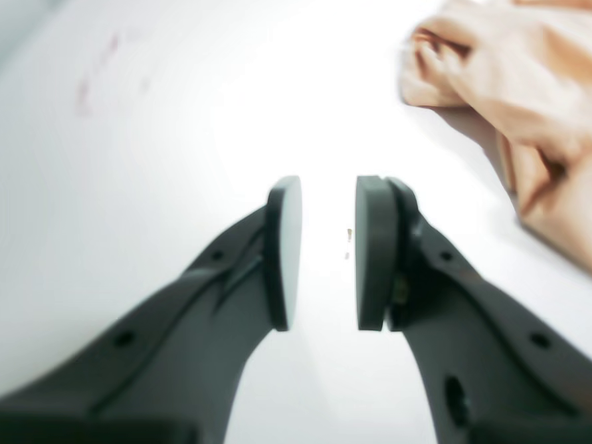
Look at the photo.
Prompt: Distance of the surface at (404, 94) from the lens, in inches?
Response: roughly 11.6 inches

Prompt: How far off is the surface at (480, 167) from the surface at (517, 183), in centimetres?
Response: roughly 3.1 centimetres

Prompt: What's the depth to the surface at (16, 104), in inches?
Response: roughly 16.1 inches

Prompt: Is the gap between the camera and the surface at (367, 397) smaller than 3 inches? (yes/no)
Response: no

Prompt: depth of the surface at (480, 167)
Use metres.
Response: roughly 0.240 metres

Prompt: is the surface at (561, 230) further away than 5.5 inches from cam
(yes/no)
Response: yes

